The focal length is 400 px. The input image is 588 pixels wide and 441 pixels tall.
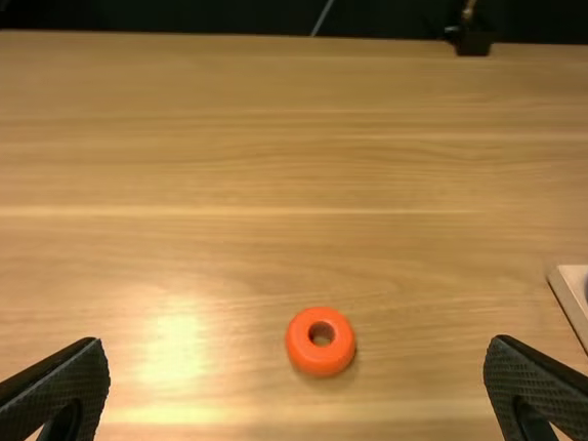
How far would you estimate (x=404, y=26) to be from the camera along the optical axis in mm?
613

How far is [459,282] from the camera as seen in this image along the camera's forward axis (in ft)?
0.975

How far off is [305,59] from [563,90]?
33.2 centimetres

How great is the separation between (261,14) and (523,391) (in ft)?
2.072

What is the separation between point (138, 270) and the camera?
29.3cm

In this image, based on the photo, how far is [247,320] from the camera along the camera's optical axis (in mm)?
269

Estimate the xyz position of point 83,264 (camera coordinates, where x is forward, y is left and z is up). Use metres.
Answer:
(0.294, 0.156, -0.032)

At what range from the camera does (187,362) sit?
247mm

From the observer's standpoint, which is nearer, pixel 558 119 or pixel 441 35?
pixel 558 119

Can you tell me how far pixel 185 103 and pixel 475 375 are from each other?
1.260 feet

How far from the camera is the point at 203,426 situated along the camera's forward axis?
22.2cm

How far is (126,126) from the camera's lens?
41.3 centimetres

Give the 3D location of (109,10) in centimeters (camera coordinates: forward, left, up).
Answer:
(58.9, 27.4, 31.1)

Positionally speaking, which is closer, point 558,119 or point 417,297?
point 417,297

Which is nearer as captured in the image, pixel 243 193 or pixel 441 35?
pixel 243 193

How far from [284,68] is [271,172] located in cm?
20.6

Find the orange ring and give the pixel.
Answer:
(309, 361)

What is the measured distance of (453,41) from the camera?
572mm
